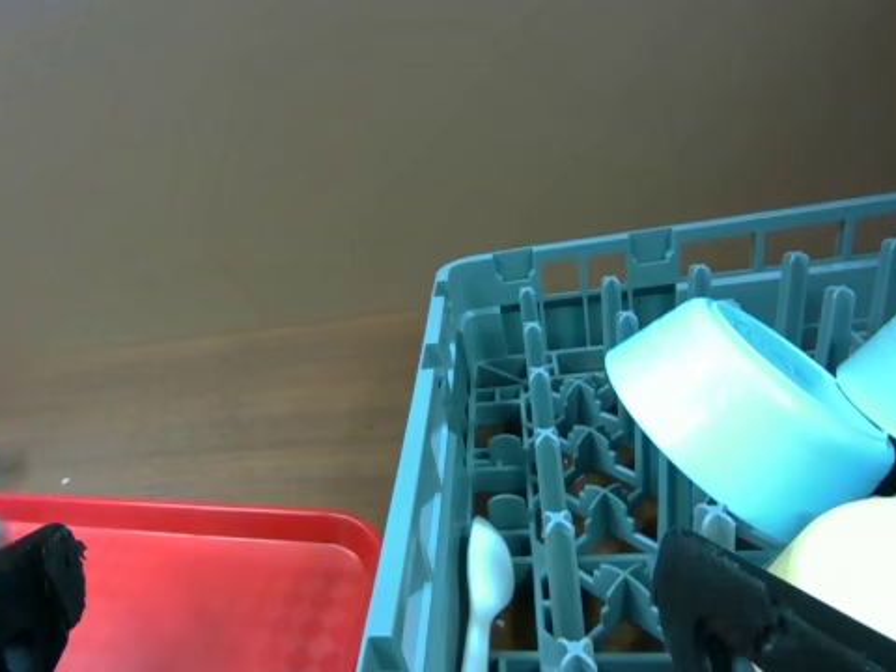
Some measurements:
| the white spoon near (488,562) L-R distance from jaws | right: 5.3 cm |
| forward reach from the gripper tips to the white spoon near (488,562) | 13.4 cm |
